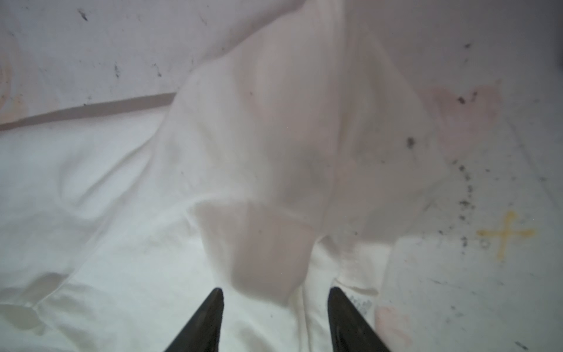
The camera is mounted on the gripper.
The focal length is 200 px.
<question>If the white garment at (x=155, y=206) were shoved to the right across the picture, would it head toward the middle or the edge?</question>
<answer>the middle</answer>
<question>Which direction in the camera image, right or left, would you advise sending the gripper so it ends up nearer the yellow cross at (x=505, y=232)?</question>
<answer>right</answer>
<question>Splitting the image down the middle and listing items per half, on which half's list, left or right, does the white garment at (x=155, y=206) not appear?</question>
<answer>right</answer>
<question>To centre the yellow cross at (x=505, y=232) by extending the frame, which side should I extend, right or left?</question>
<answer>right</answer>
